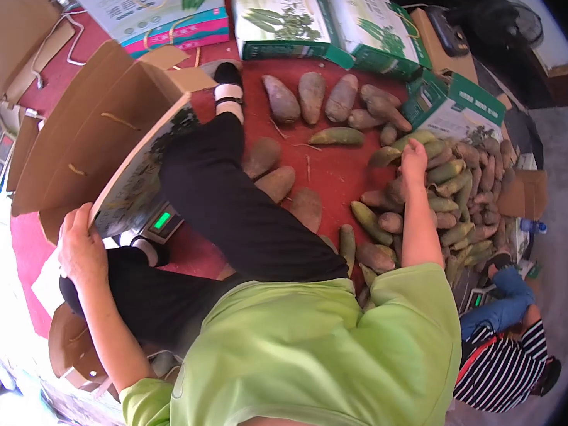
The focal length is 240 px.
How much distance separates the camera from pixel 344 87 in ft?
2.167

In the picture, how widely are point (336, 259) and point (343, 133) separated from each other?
44.9 centimetres

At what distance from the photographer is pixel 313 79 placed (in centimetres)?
62.6

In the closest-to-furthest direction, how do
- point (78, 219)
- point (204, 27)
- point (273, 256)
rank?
1. point (78, 219)
2. point (273, 256)
3. point (204, 27)

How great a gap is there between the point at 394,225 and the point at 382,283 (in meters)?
0.429

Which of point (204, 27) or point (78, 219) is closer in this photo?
point (78, 219)

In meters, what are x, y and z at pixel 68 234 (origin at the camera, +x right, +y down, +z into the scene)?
(-0.269, 0.028, 0.206)

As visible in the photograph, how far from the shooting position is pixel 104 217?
1.169 feet

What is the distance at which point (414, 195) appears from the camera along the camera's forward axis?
41.3 centimetres

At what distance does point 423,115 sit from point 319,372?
768 millimetres

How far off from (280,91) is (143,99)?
38.5cm

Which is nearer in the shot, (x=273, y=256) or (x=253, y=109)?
(x=273, y=256)

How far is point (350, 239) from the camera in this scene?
73.1cm

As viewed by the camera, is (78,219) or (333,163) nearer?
(78,219)

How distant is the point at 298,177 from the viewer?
74.6cm

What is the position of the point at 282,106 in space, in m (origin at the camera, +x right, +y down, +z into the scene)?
(0.004, -0.303, 0.630)

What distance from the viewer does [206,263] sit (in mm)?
731

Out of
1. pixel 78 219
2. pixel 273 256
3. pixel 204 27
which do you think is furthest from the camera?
pixel 204 27

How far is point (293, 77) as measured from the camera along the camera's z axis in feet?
2.331

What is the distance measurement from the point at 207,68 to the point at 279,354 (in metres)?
0.706

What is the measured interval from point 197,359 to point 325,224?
58.4 cm

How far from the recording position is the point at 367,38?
553 millimetres

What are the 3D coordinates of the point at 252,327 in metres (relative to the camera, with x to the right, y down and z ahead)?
(-0.036, 0.144, 0.272)
